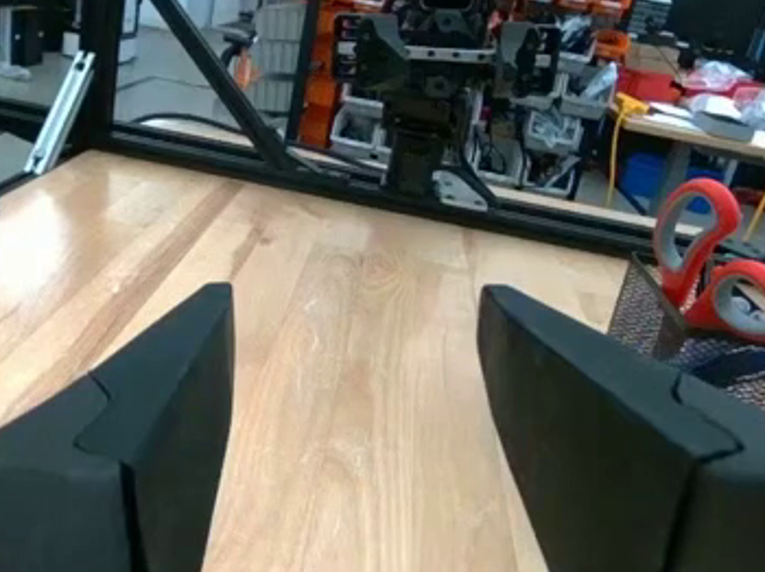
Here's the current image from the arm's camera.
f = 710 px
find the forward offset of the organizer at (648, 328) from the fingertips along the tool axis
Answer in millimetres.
247 mm
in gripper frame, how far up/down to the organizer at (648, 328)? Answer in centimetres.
15.6 cm down
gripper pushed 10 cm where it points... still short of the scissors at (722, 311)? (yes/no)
Yes
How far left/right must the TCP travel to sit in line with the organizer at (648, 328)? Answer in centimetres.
19.2 cm to the right
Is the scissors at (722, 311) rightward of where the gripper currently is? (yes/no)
Yes
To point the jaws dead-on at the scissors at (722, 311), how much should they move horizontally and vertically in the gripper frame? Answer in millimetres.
198 mm to the right, 116 mm down
